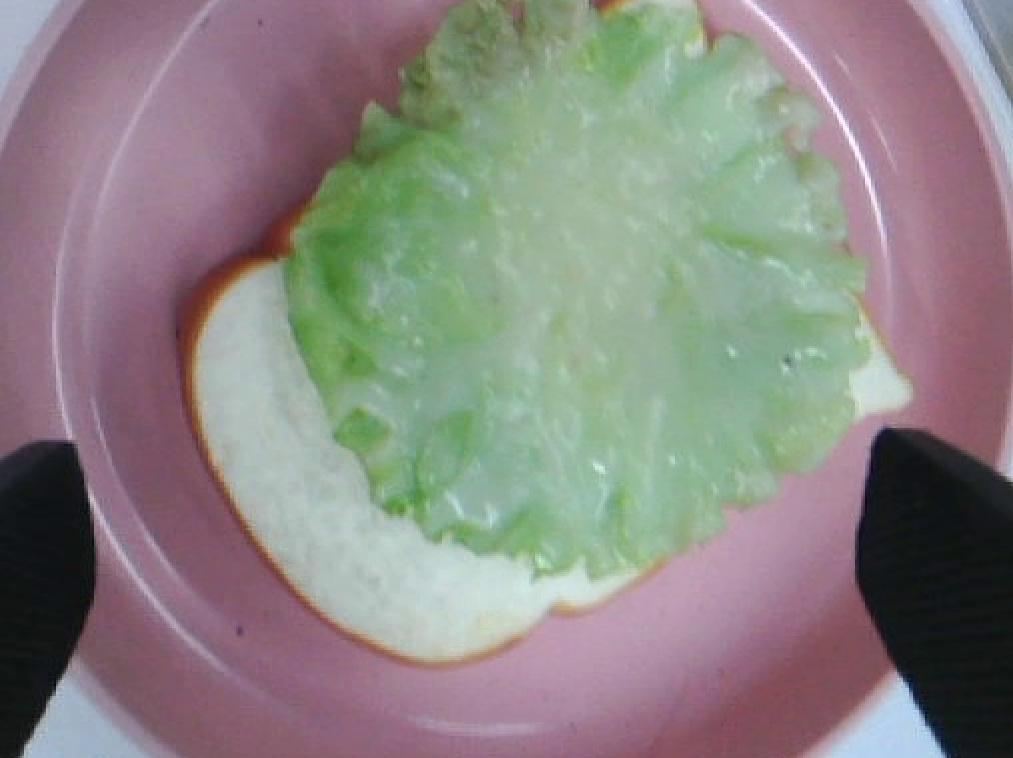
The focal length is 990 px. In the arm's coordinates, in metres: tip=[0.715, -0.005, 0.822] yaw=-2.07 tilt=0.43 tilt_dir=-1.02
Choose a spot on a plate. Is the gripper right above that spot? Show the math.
Plate: pixel (203, 75)
Going straight down, the gripper lands at: (393, 418)
Error right in the image ≈ -0.035 m
Error up in the image ≈ 0.065 m
Image right, in the arm's axes = (cos(yaw), sin(yaw)) = (cos(-2.07), sin(-2.07)) = (-0.479, -0.878)
Image up, in the arm's axes = (-sin(yaw), cos(yaw)) = (0.878, -0.479)
Move = error right × image right + error up × image up = -0.035 × (-0.479, -0.878) + 0.065 × (0.878, -0.479) = (0.074, 0.000) m
Target = tip + move = (0.715, -0.005) + (0.074, 0.000) = (0.789, -0.005) m
Distance to move = √(0.074² + 0.000²) = 0.074 m
Lined up (within 0.02 m)? 0.074 ≥ 0.02, so no
